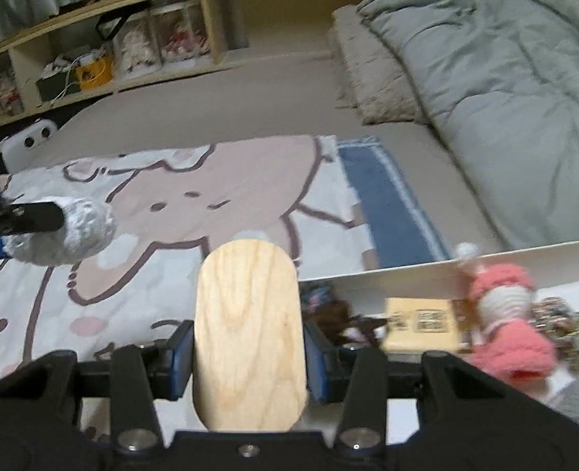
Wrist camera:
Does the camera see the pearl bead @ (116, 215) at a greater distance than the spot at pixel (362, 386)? This image doesn't seem to have a pearl bead in it.
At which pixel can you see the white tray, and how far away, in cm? (551, 252), 28.0 cm
